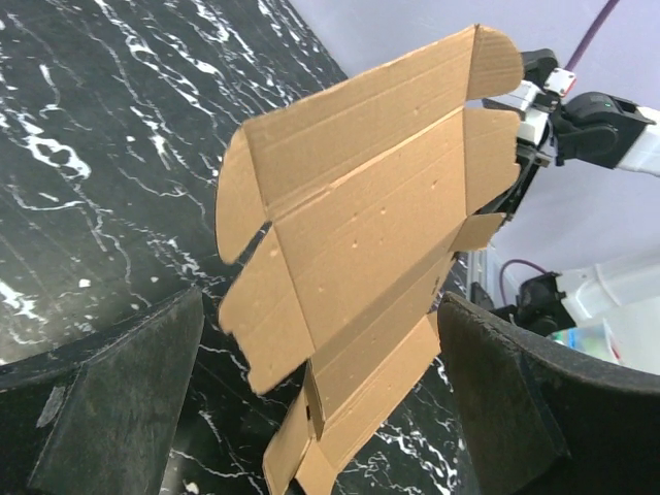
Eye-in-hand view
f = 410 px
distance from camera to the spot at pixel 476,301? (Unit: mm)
Around 716mm.
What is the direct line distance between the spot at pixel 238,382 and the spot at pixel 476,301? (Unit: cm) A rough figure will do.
Just about 52cm.
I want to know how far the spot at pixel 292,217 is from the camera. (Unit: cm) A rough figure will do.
It's 18cm away.
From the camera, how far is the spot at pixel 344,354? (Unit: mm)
Around 283mm.
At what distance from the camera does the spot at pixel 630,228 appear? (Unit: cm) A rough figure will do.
The spot at pixel 630,228 sits about 79cm away.
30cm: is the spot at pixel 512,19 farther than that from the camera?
Yes
